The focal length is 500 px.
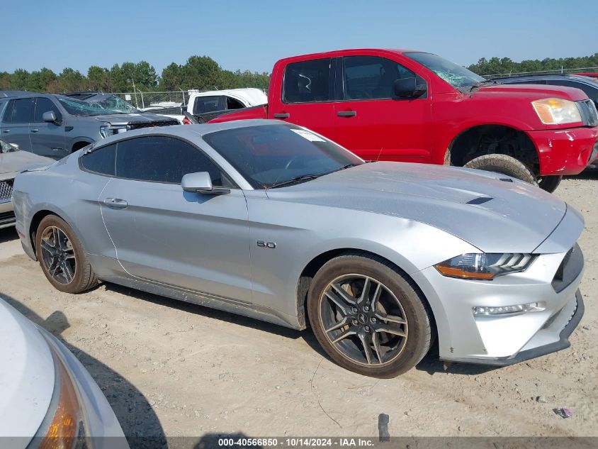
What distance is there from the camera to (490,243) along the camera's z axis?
2579 millimetres

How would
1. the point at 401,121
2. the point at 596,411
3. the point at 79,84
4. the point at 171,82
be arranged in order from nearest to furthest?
1. the point at 596,411
2. the point at 401,121
3. the point at 79,84
4. the point at 171,82

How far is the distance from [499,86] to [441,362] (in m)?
3.82

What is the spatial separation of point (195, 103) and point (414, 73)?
27.9ft

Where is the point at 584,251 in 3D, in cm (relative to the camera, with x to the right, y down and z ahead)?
(276, 26, 478)

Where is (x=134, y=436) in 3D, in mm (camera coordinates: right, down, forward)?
(-874, 1124, 2635)

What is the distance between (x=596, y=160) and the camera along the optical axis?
7286mm

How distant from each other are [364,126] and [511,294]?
3.72 m

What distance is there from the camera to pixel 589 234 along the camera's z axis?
17.3ft

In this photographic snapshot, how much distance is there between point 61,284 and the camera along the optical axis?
15.1ft

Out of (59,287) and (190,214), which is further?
(59,287)

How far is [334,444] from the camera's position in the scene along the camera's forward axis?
2.50m

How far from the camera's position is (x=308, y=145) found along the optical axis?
4.11 meters

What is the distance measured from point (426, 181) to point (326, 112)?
3.09m

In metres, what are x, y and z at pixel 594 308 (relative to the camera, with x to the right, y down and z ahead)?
(2.19, 0.62, 3.68)

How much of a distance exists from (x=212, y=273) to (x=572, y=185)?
6.45 meters

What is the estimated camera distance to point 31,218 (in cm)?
466

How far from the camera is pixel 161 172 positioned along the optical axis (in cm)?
382

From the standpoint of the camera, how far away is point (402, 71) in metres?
5.81

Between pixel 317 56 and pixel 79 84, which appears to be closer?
pixel 317 56

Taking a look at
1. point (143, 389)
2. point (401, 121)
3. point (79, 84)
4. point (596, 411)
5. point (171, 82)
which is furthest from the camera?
point (171, 82)

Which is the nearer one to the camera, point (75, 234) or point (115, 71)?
point (75, 234)

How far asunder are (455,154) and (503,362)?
11.6 ft
